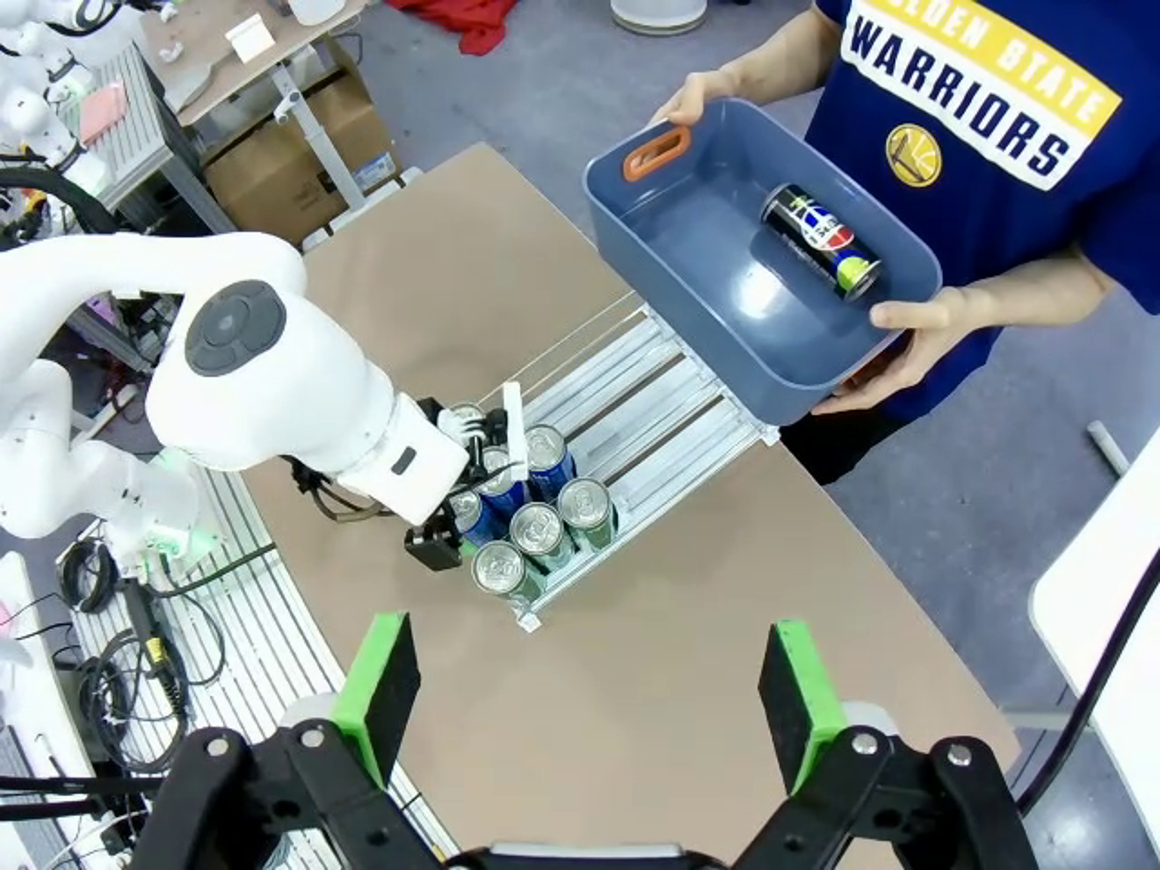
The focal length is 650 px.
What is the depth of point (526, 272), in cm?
89.7
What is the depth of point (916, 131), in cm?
51.1
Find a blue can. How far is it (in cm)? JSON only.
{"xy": [550, 461], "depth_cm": 64.4}
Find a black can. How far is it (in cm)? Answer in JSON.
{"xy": [803, 222], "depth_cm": 55.1}
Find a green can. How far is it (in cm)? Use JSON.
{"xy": [586, 506], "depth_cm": 62.9}
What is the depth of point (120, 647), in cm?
89.0
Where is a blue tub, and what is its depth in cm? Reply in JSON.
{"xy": [682, 234], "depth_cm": 62.0}
